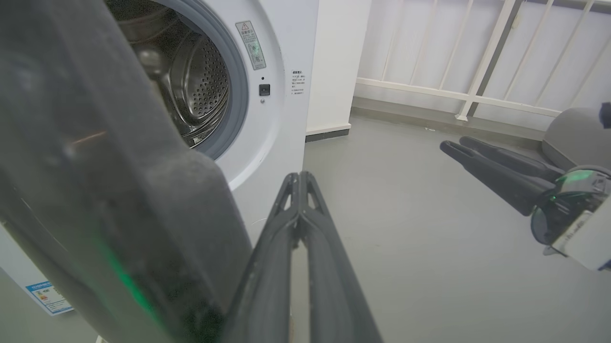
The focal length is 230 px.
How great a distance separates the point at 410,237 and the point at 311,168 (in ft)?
1.674

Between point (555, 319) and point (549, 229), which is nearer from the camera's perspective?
point (549, 229)

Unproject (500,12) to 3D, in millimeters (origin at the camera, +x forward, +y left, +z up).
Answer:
(1348, -1207, 945)

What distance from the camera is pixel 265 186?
569 mm

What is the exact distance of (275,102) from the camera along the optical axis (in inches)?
19.01

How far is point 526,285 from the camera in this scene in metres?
0.665

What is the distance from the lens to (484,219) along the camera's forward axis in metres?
0.891

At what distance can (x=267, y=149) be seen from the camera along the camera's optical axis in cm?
51.9

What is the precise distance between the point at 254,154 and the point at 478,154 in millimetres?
418

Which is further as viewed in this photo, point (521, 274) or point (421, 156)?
point (421, 156)

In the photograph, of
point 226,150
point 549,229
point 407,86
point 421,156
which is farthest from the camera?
point 407,86

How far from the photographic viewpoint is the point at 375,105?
183.0 centimetres

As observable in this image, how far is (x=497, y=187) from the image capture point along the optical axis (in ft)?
0.587

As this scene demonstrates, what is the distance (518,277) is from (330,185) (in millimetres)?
693

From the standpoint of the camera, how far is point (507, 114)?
1653mm

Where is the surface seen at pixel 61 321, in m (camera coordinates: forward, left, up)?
(0.497, 0.555, -0.358)

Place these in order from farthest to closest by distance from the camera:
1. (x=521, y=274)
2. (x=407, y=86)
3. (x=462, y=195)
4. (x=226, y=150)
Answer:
(x=407, y=86)
(x=462, y=195)
(x=521, y=274)
(x=226, y=150)

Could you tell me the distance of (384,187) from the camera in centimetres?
103.6

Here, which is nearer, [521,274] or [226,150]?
[226,150]

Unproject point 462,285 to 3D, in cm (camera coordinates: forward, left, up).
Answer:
(66.1, -46.4, -34.8)

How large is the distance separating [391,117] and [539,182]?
66.95 inches

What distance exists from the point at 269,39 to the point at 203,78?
17.54 inches

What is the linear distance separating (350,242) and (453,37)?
63.60 inches
